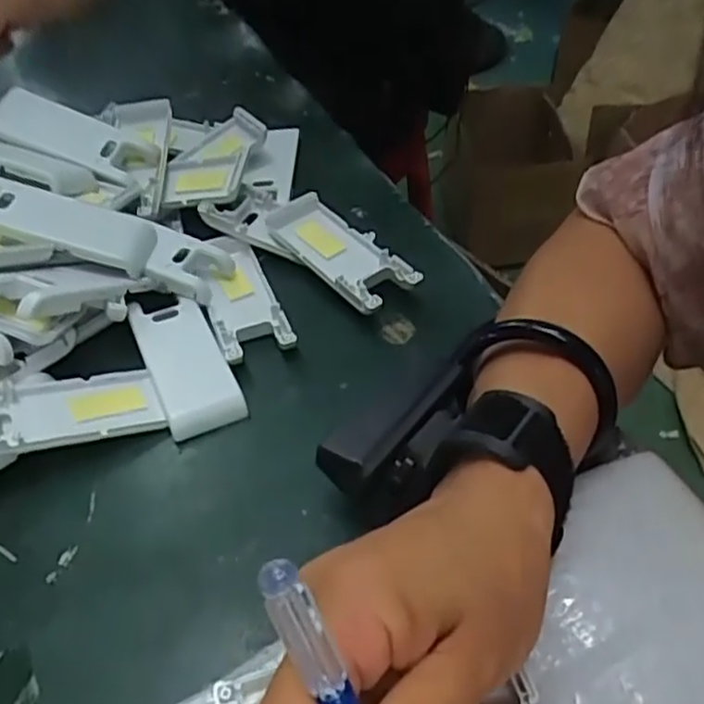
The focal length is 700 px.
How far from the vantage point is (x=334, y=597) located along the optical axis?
0.186m

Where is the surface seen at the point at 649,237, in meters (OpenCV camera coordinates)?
(0.137, -0.053, 0.323)

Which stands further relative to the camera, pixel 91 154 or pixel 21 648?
pixel 91 154

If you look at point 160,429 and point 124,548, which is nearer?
point 124,548

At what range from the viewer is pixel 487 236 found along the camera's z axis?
1434mm

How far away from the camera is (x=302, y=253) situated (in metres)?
0.414

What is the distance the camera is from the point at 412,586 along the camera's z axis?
19.4 centimetres

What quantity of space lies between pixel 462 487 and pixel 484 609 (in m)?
0.053

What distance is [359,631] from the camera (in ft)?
0.608

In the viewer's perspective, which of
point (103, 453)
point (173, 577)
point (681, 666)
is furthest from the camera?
point (103, 453)

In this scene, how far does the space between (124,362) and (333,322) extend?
114mm

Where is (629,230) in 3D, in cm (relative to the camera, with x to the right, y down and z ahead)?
(13.0, -5.7, 32.9)

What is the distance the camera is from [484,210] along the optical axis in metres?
1.369

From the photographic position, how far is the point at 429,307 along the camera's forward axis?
38.9cm

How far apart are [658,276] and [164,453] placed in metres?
0.247

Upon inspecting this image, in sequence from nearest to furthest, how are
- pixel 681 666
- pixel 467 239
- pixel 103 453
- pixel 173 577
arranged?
pixel 681 666, pixel 173 577, pixel 103 453, pixel 467 239

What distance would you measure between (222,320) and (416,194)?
0.912 metres

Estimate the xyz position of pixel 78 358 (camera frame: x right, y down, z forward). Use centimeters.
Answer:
(-14.6, 0.3, 37.4)

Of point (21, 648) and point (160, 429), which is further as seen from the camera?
point (160, 429)

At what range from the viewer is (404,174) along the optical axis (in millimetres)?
1173

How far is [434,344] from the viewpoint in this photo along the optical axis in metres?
0.378

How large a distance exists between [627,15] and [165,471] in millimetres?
1800

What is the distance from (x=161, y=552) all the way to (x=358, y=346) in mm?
147
